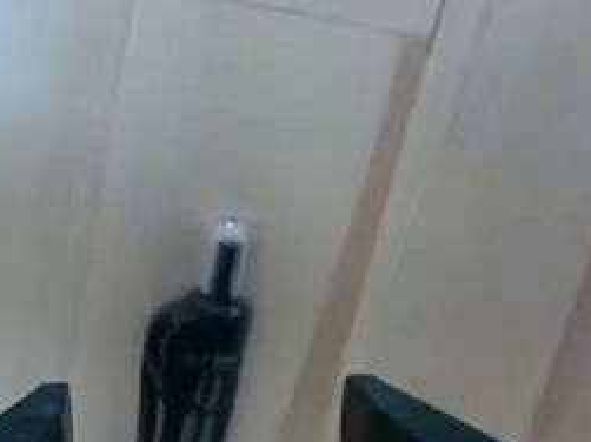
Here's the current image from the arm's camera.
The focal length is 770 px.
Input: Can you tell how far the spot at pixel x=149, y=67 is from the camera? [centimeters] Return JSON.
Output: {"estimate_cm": 11.8}
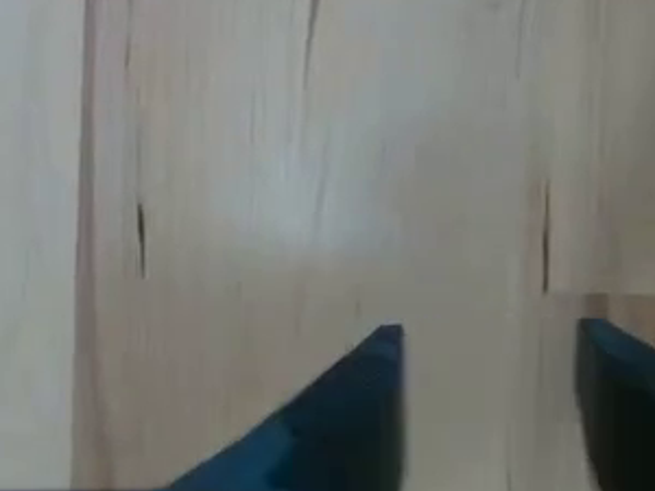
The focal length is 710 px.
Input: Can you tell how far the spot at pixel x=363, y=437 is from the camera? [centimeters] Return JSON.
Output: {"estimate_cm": 7.3}
